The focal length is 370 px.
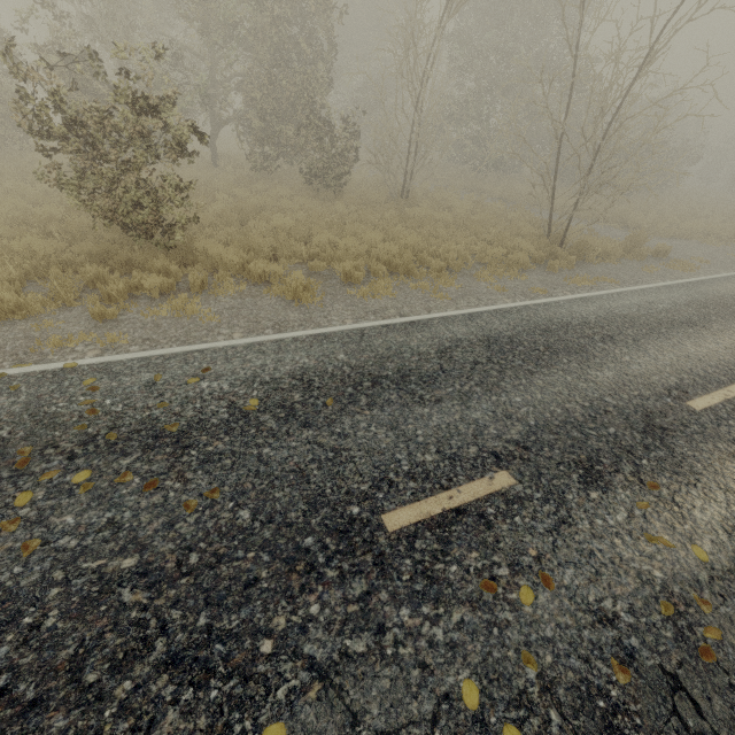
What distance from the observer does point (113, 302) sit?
6.55m

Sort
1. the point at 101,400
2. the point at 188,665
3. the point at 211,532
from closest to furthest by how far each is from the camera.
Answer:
the point at 188,665 < the point at 211,532 < the point at 101,400

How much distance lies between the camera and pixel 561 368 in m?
5.80

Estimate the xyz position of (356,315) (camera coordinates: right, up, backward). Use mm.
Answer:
(-212, 1016, -7145)

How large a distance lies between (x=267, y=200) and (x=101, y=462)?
11382 mm

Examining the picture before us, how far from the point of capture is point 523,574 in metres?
3.05

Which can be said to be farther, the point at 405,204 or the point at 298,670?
the point at 405,204

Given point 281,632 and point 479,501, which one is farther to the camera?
point 479,501

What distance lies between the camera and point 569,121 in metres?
22.7

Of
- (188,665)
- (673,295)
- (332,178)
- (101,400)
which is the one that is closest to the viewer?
(188,665)

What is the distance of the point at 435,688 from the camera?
2391 millimetres

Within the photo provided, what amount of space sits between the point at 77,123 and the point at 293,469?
7722 mm

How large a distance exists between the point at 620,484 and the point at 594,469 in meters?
0.27

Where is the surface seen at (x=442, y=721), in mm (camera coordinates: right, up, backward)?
(463, -2182, -2264)

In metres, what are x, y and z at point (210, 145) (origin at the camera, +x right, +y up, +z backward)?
(-7.60, 10.77, -17.81)

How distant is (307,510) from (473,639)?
162cm

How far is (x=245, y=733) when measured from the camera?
2131mm

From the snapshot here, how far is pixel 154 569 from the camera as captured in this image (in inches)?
110

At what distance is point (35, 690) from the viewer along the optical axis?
218 cm

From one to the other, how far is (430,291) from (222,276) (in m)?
4.56

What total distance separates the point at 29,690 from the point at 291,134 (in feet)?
51.8

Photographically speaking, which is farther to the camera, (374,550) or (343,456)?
(343,456)

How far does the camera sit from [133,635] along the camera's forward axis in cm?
244
